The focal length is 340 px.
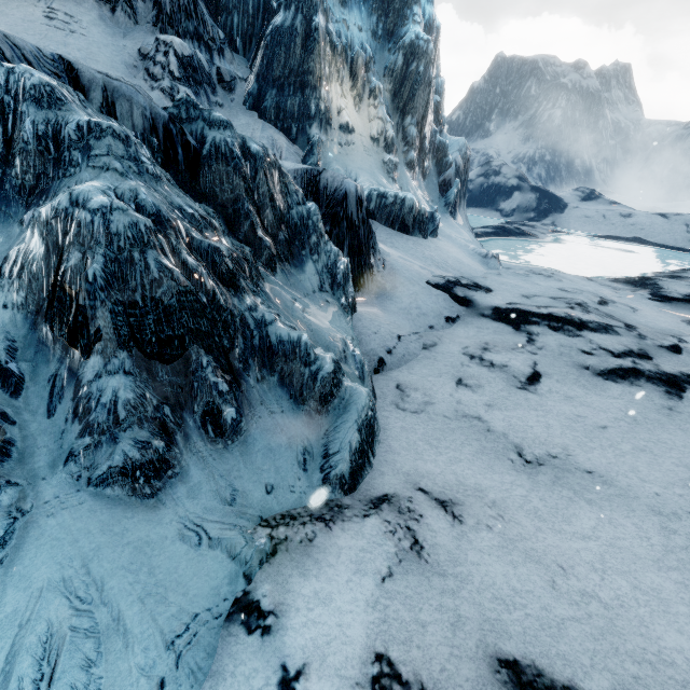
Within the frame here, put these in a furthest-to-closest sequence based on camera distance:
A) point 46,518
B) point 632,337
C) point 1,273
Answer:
point 632,337, point 1,273, point 46,518

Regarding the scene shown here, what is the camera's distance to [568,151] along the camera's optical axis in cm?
7462

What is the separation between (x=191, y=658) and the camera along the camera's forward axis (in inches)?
105

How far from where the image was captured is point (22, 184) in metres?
3.88

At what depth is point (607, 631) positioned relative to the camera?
10.6ft

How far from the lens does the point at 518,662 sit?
2877 mm

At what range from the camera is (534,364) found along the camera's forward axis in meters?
7.53

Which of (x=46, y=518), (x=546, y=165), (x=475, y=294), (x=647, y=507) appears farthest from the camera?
(x=546, y=165)

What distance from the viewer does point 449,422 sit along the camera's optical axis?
19.0ft

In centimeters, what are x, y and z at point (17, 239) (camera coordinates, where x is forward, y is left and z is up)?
(371, 352, 113)

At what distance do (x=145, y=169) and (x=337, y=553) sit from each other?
4952 millimetres

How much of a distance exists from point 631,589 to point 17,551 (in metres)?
5.72

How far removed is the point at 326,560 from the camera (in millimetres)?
3414

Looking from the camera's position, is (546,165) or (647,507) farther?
(546,165)

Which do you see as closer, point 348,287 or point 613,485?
point 613,485

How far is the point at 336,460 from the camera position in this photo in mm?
4219

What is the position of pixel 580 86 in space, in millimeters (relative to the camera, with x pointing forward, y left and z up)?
(77375, -52833, 57910)

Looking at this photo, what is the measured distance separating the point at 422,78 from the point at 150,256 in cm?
1824

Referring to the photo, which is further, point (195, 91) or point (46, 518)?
point (195, 91)

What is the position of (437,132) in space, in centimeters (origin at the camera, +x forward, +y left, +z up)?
(1881, -503, 1161)

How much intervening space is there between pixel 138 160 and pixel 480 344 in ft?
24.3

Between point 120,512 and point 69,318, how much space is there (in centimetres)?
192

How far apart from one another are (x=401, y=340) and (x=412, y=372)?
3.37ft
